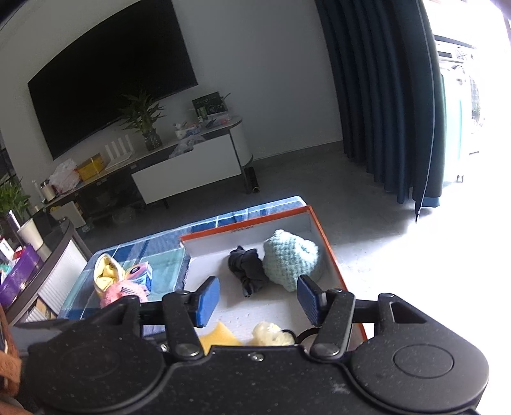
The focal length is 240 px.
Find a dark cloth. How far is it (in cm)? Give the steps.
Location: (247, 270)
Edges: (235, 276), (261, 260)
Apparent size = sqrt((261 - 235)**2 + (276 - 260)**2) = 31 px
Real size ~ 4.3 cm
Distance = focal length * real size / apparent size = 240 * 4.3 / 31 = 33.3 cm
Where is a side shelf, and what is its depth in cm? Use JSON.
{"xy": [63, 270], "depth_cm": 61.0}
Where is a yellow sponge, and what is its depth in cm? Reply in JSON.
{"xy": [217, 337], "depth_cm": 24.0}
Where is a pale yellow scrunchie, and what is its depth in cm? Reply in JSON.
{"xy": [271, 334], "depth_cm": 21.9}
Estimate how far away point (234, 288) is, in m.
0.34
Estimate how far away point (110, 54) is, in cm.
104.6
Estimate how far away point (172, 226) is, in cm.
135.9
